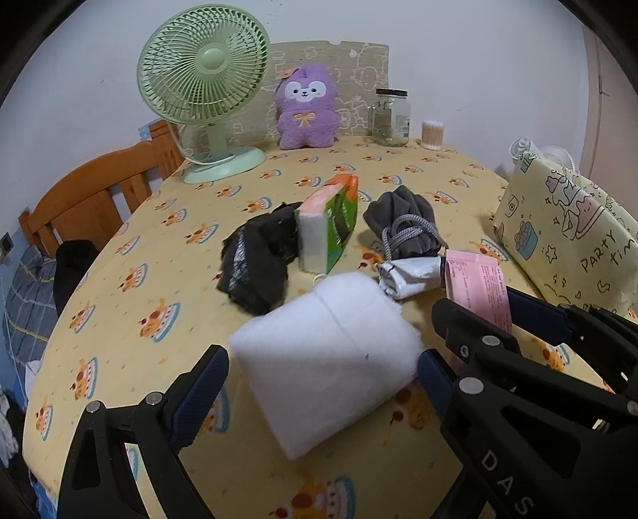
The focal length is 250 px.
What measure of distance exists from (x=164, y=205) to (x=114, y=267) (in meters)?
0.15

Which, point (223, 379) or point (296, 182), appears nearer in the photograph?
point (223, 379)

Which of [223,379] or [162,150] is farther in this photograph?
[162,150]

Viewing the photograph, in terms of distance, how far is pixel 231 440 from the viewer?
99mm

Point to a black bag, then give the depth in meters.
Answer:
[259, 263], 0.140 meters

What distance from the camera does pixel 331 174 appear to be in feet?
1.14

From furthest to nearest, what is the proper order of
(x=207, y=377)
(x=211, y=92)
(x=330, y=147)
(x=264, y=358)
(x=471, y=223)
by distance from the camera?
(x=330, y=147) → (x=211, y=92) → (x=471, y=223) → (x=264, y=358) → (x=207, y=377)

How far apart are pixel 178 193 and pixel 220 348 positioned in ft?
1.20

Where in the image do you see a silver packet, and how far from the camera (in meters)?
(410, 275), 0.136 meters

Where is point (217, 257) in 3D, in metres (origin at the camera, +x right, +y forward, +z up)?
(-0.095, 0.209, 0.020)

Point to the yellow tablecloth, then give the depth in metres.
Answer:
(139,255), 0.222 metres

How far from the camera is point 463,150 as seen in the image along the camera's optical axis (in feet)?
2.00

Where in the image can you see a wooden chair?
(87, 199)

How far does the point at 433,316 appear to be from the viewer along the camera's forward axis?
0.12 meters

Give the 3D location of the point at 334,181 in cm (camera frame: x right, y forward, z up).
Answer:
(1.0, 17.6, 7.4)

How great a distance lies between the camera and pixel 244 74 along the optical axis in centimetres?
27.3

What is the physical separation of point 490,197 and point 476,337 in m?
0.33

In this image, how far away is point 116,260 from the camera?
22.0cm

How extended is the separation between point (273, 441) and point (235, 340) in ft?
0.18

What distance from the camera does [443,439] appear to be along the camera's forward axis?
0.09 metres

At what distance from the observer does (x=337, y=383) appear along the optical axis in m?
0.10

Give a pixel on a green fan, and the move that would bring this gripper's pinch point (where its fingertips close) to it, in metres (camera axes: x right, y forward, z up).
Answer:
[203,100], offset (-0.172, 0.126, 0.297)
